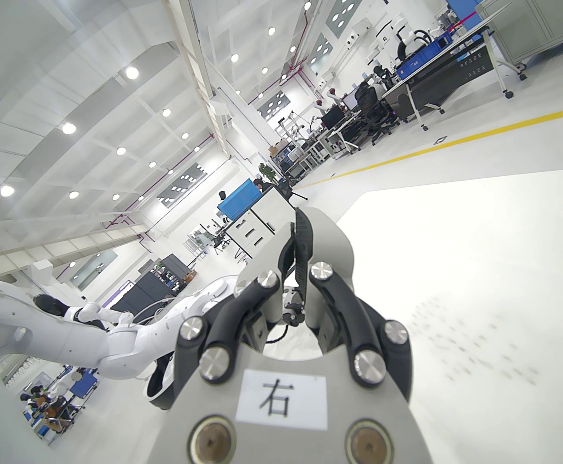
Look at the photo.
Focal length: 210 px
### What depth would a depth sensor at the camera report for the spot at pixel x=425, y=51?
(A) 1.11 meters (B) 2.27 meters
B

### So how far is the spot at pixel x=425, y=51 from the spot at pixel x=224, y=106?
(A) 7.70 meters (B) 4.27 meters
B

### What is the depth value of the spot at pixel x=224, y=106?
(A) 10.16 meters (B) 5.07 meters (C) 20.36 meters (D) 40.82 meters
B

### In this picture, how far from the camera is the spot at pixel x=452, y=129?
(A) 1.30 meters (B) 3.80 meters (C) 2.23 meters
C

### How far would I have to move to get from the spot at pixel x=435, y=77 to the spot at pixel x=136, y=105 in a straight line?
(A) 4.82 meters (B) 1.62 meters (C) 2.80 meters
A

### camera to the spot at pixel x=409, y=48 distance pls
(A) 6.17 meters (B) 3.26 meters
B

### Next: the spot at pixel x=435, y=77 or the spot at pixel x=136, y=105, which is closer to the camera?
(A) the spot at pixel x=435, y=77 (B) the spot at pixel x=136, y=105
A

